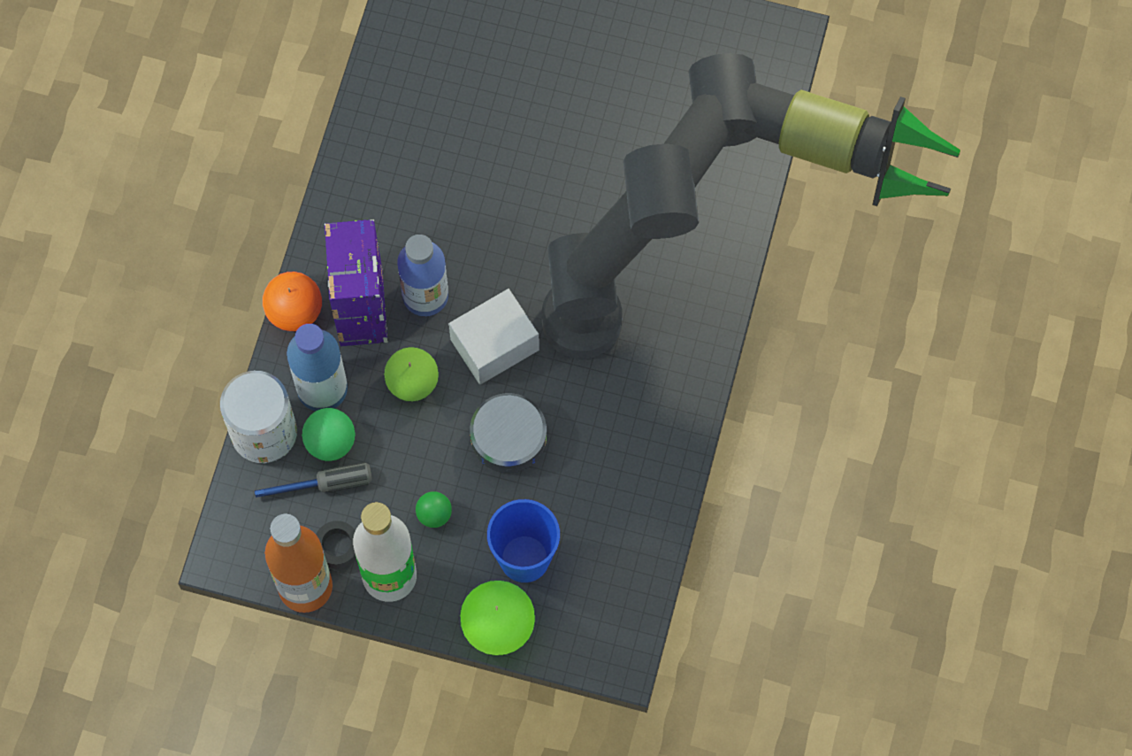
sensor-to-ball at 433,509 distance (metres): 3.00
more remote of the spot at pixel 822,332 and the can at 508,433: spot at pixel 822,332
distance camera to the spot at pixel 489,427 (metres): 3.04
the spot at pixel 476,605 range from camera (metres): 2.94
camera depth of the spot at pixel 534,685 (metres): 3.80
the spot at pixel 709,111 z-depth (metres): 2.81
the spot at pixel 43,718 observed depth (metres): 3.78
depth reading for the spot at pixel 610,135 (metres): 3.19
